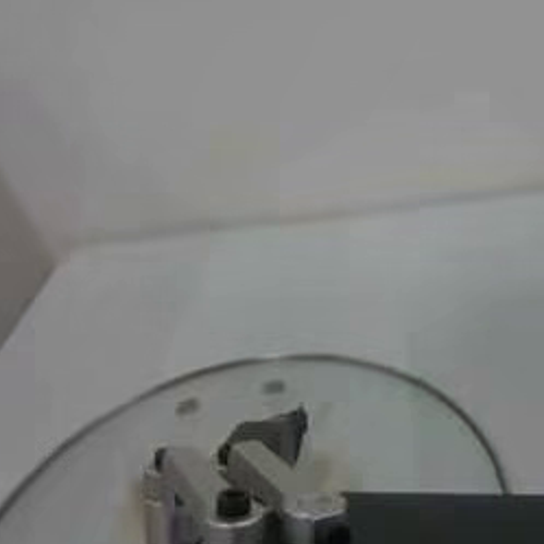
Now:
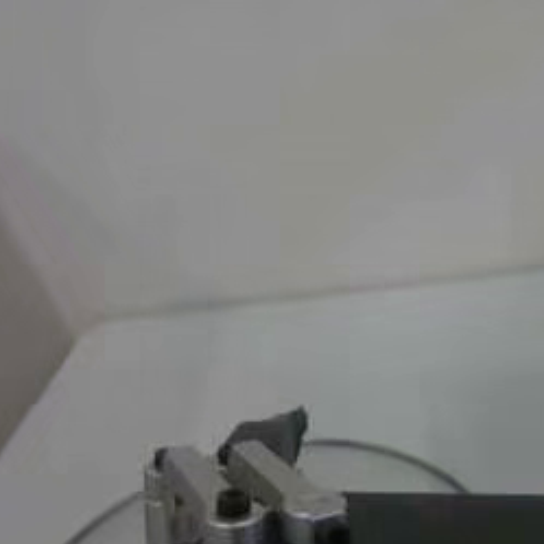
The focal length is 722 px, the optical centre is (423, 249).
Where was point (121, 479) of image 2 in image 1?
[106, 394]
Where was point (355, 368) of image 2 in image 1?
[339, 287]
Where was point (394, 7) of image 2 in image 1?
out of view
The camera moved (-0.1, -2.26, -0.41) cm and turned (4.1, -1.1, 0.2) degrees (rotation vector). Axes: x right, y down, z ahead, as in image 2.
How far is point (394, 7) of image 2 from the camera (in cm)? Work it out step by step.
Match in image 1: out of view, so can't triangulate
Estimated depth ≈ 57.5 cm
